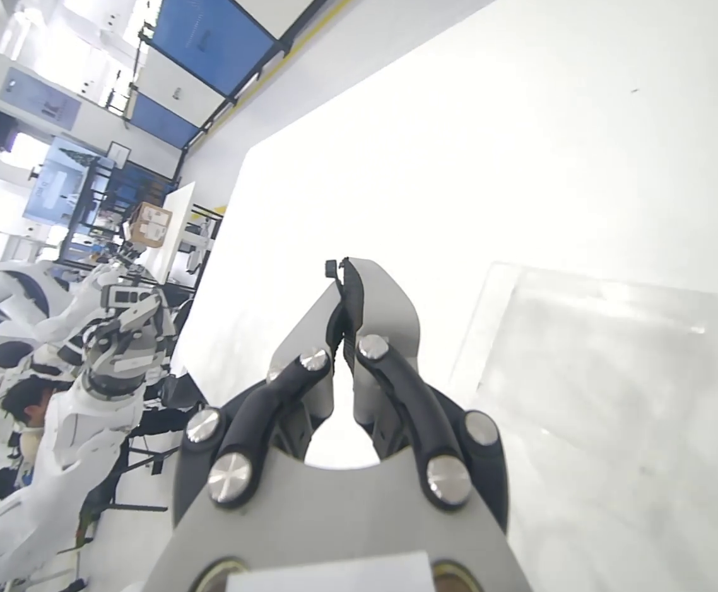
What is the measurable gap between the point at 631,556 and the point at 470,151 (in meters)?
0.29

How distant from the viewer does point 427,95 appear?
0.31 metres

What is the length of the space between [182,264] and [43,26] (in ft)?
13.08

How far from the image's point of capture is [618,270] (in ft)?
0.58

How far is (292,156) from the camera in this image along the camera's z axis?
521 mm

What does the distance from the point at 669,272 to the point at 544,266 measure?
5.9 cm

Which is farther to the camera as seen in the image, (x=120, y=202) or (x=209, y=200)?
(x=120, y=202)

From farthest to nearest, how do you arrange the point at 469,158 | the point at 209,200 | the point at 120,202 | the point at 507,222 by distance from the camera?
the point at 120,202, the point at 209,200, the point at 469,158, the point at 507,222

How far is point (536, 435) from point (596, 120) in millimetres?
217

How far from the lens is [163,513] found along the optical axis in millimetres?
2207

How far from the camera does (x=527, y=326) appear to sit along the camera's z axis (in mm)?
204

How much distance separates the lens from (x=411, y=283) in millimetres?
278

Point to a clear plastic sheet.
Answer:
[597,369]

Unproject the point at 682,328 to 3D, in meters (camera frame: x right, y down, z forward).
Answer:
(0.169, 0.016, 0.155)

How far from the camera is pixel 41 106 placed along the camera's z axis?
3550 mm

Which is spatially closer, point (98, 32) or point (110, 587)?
point (110, 587)

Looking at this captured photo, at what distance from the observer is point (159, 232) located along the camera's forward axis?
65.16 inches

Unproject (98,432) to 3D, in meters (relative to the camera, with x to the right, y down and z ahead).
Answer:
(-0.359, 0.188, 0.381)
